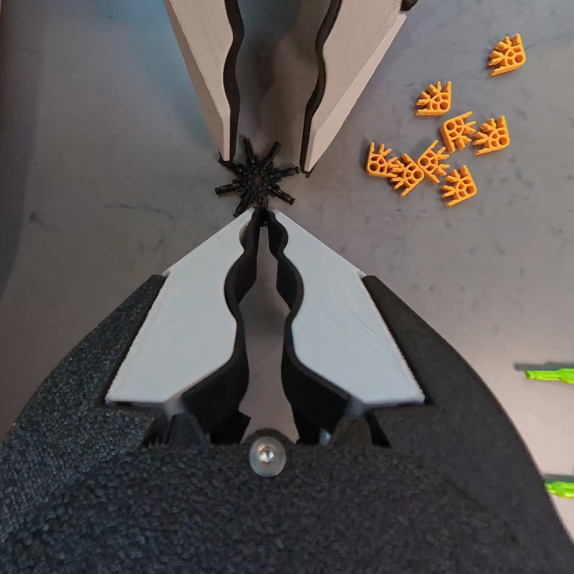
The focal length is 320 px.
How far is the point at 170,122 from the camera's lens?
14.8 centimetres

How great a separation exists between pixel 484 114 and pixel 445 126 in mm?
21

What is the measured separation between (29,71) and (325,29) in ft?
0.497

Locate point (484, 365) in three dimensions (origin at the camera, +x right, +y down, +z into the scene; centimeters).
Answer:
(9.2, 3.5, 16.5)

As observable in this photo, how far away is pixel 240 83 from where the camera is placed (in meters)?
0.146

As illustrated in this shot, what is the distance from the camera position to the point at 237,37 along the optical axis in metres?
0.098

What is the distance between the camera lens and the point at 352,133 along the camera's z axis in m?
0.150

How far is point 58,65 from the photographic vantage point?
0.469 feet

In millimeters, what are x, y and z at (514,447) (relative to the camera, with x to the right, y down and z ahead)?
(40, 27, 64)

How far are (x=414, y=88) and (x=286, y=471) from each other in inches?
6.56

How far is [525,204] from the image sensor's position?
0.511ft

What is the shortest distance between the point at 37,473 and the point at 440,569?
6.1 centimetres

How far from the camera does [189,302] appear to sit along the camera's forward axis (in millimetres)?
87

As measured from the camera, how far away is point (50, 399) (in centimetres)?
6.4

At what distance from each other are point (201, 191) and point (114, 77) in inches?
2.84

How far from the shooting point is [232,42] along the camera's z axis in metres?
0.097

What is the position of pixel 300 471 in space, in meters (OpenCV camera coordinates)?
(0.002, 0.028, 0.054)
